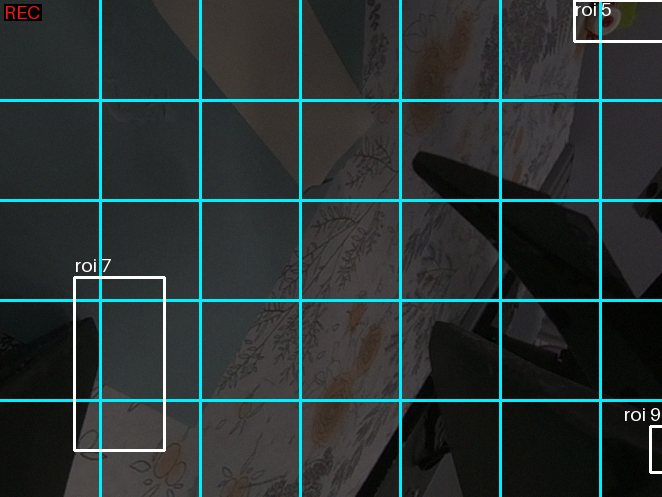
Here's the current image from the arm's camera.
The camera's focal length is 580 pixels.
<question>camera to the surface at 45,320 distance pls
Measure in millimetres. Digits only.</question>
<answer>135</answer>
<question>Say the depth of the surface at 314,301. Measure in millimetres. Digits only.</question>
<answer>256</answer>
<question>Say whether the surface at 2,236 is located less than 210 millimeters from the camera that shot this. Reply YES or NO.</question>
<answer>YES</answer>
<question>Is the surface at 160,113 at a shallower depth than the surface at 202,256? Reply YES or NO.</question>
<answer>YES</answer>
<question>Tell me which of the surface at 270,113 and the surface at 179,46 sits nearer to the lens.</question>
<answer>surface at 179,46</answer>
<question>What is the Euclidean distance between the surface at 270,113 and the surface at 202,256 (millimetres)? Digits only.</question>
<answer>52</answer>
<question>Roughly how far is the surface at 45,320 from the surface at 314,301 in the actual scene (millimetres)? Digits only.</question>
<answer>136</answer>
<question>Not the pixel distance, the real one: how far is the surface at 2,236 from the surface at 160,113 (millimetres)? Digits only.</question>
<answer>53</answer>
